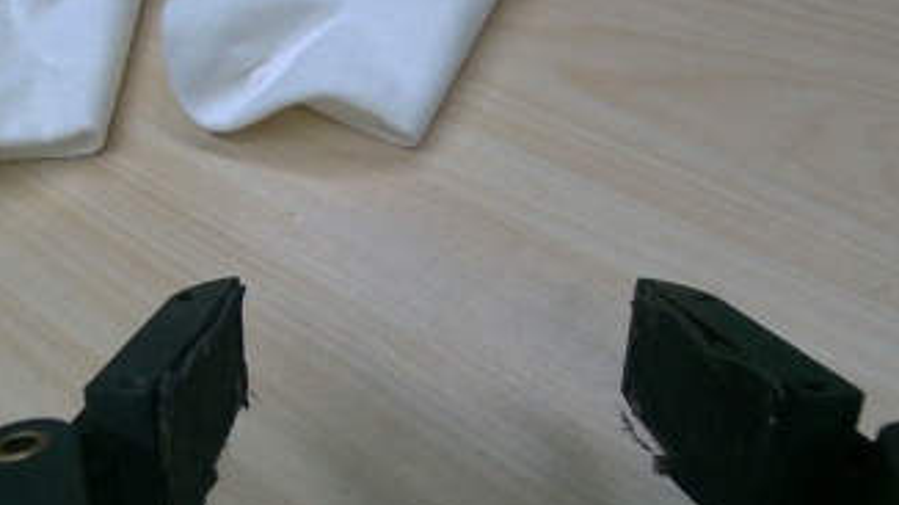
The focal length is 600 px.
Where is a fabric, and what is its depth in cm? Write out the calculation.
Pixel: (332, 28)
Endpoints: (166, 46), (470, 46)
Span in pixels = 470 − 166 = 304 px
Physical span ≈ 8.2 cm
Distance from the camera = focal length × physical span / span in pixels = 600 × 8.2 / 304 = 16.2 cm
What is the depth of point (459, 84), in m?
0.17
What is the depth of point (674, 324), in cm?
8.2
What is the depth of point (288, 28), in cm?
16.7
